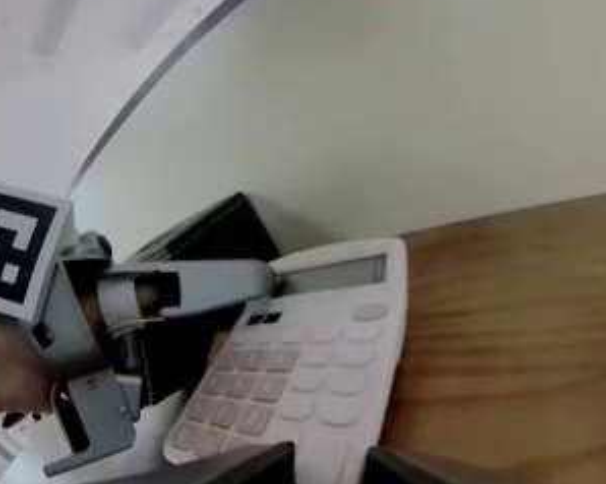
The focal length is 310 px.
Between point 55,356 and point 602,212, which is nearer the lens?
A: point 55,356
B: point 602,212
A
How far is point 261,72 from where the picture was taken?
A: 16.1 inches
B: 10.7 inches
C: 24.2 inches
B
Estimate depth: point 194,157.
A: 14.0 inches
B: 7.3 inches
A
Is the distance from the camera to point 442,468 greater than the distance to point 478,385?
A: Yes
B: No
B
Can you measure point 533,403 to point 55,356?
A: 8.7 inches
B: 4.5 inches
A
Estimate, in the real 3D scene, the distance from point 602,212 to point 442,468.
A: 19.0 inches
B: 8.8 inches
B
Tell me the distance from the camera to point 533,403.
A: 6.0 inches
B: 3.6 inches
B
How far are point 194,157 and point 261,72 from each other?
A: 5.3 inches
B: 2.8 inches
A
